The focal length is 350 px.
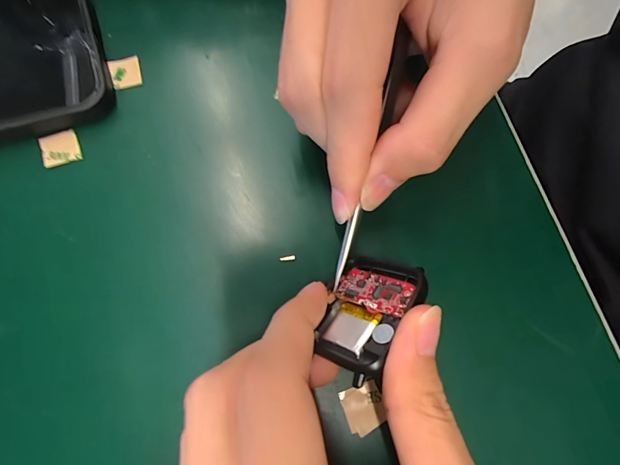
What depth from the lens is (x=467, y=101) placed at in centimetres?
11.7

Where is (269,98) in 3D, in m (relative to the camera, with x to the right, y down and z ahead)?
(-0.027, -0.090, 0.236)

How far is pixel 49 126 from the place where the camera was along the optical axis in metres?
0.157

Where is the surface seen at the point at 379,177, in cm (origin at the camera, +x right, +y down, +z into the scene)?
(2.6, -2.0, 13.0)

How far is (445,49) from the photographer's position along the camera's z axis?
0.117 meters

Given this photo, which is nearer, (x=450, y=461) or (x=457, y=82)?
(x=450, y=461)

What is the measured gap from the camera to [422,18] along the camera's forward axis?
11.9 centimetres

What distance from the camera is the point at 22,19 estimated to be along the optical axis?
190 mm

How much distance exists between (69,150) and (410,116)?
0.148m

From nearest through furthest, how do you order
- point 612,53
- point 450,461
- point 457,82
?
point 450,461, point 457,82, point 612,53

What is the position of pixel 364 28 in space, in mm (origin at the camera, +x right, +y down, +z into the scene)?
(16, -61, 106)

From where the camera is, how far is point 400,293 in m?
0.128

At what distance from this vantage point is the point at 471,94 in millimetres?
117

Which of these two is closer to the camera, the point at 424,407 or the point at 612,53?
the point at 424,407

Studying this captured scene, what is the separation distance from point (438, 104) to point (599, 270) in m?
0.223

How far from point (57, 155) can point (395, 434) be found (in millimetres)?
174

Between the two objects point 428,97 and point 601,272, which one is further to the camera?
point 601,272

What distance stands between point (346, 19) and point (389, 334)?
10.1 centimetres

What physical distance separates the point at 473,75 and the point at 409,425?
0.359 ft

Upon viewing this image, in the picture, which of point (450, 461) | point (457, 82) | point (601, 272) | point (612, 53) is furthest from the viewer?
point (612, 53)

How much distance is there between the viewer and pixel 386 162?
12.5 cm

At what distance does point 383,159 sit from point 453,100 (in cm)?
2.9

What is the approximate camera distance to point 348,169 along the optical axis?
125 millimetres
